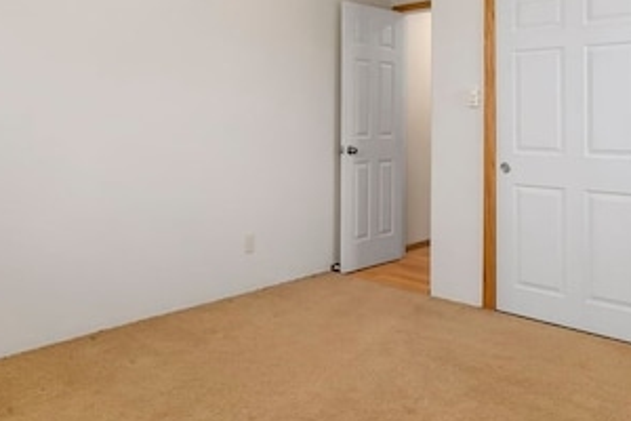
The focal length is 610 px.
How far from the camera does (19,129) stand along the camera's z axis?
2943 mm

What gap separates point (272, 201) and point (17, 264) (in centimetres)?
169

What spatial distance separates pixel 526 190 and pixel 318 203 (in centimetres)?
153

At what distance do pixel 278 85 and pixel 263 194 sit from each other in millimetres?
757

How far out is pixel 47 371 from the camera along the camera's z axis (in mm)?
2869

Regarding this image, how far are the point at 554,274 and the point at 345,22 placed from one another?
225 cm

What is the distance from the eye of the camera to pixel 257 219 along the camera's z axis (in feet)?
13.6

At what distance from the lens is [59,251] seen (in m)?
3.18

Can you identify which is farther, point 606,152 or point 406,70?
point 406,70

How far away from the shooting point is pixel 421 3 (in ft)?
15.6

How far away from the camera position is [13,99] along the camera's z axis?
2899 mm

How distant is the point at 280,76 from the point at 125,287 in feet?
5.65

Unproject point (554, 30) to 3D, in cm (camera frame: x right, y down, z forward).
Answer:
(134, -102, 338)

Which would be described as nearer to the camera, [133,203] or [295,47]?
[133,203]

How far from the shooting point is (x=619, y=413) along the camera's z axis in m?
2.54

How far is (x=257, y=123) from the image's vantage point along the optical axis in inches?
160

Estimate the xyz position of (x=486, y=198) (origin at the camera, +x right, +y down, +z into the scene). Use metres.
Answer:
(1.03, -0.09, 3.74)

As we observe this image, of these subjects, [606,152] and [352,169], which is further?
[352,169]

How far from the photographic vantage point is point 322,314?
146 inches

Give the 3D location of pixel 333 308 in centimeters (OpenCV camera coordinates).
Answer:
(10, 57, 382)

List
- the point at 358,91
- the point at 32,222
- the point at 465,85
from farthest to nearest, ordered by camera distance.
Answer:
the point at 358,91, the point at 465,85, the point at 32,222

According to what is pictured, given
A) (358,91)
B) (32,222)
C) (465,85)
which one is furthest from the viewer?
(358,91)

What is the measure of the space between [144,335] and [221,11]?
1.98 m
